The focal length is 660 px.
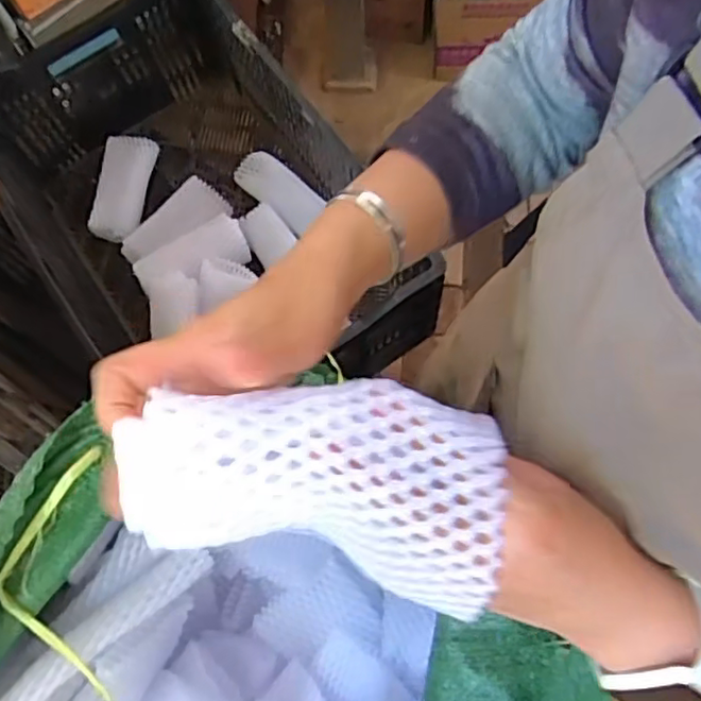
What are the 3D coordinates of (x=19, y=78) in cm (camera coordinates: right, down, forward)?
(-45.1, -37.2, 90.4)

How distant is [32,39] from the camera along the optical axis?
1.430m

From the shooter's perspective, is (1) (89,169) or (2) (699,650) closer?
(2) (699,650)

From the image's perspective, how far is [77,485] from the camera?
1.386 feet

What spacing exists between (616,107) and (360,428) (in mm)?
157

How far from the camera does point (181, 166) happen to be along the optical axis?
106.7 centimetres

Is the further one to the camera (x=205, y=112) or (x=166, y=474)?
(x=205, y=112)

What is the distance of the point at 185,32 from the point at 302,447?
3.197ft

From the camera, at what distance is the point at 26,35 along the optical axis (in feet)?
4.647

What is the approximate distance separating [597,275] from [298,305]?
0.122 meters

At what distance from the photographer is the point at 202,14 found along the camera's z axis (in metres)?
1.014

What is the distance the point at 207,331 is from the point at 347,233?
88 mm

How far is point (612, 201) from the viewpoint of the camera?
0.826ft

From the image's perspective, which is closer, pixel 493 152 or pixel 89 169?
pixel 493 152

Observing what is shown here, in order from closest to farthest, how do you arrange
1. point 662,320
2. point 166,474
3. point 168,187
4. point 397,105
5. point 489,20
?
point 662,320 < point 166,474 < point 168,187 < point 489,20 < point 397,105

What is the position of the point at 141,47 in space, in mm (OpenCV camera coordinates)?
(-312, -453, 987)

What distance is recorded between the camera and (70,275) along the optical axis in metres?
0.874

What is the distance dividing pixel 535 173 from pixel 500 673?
304mm

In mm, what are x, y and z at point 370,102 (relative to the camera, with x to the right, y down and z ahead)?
(47, -597, 1585)

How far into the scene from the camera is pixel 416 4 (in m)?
1.589

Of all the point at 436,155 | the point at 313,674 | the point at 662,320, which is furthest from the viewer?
the point at 313,674

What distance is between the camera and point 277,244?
0.970 meters

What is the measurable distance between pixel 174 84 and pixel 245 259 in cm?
35.5
